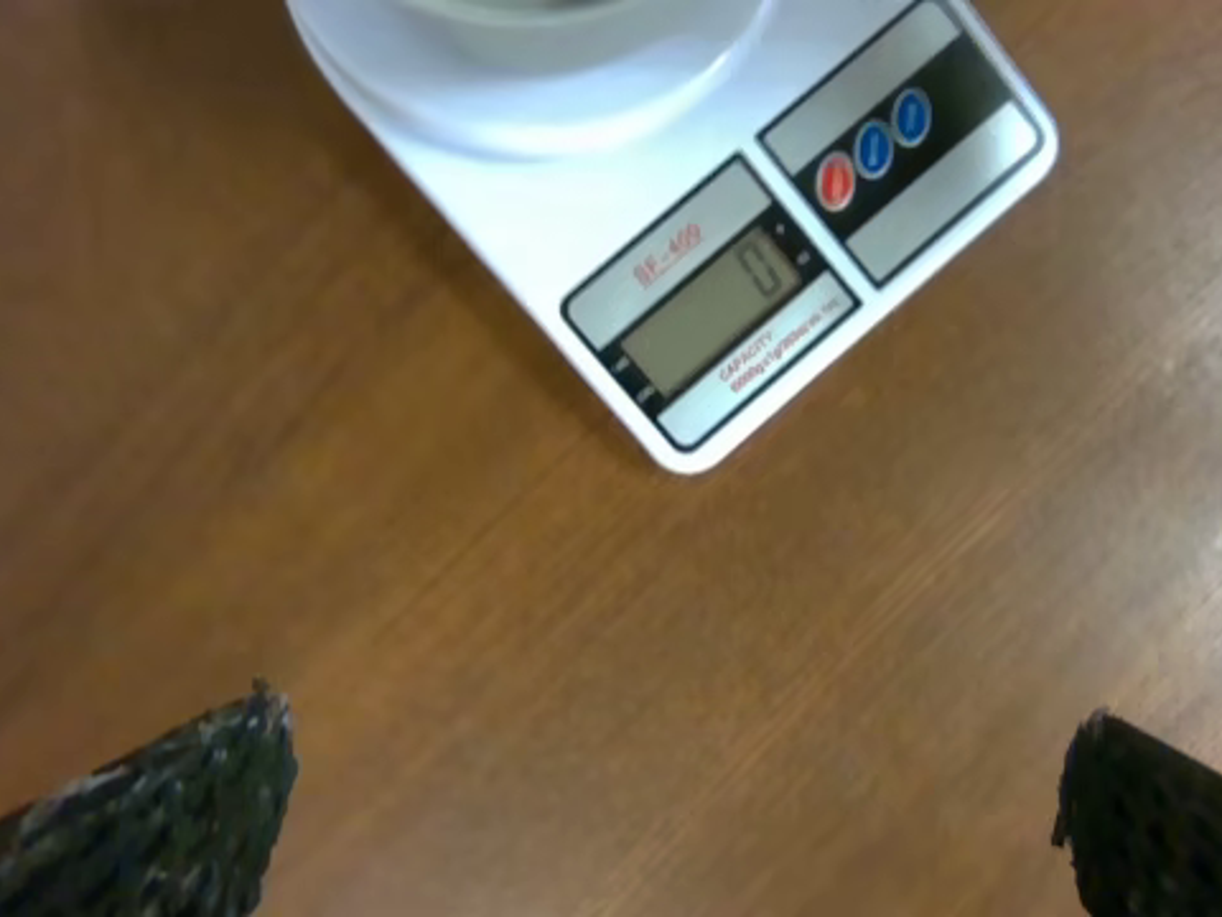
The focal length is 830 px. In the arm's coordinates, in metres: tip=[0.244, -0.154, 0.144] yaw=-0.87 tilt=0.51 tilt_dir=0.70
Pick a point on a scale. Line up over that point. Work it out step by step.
Scale: pixel (716, 169)
Spot straight below the gripper: (686, 602)
Gap right in the picture ≈ 0.007 m
Gap up in the picture ≈ 0.123 m
Picture right, in the arm's axes = (cos(yaw), sin(yaw)) = (cos(-0.87), sin(-0.87)) = (0.645, -0.764)
Picture up, in the arm's axes = (-sin(yaw), cos(yaw)) = (0.764, 0.645)
Move = gap right × picture right + gap up × picture up = 0.007 × (0.645, -0.764) + 0.123 × (0.764, 0.645) = (0.098, 0.074) m
Goal = tip + move = (0.244, -0.154) + (0.098, 0.074) = (0.342, -0.080) m
Length of the move = √(0.098² + 0.074²) = 0.123 m
Lined up before the move (within 0.02 m)? 0.123 ≥ 0.02, so no
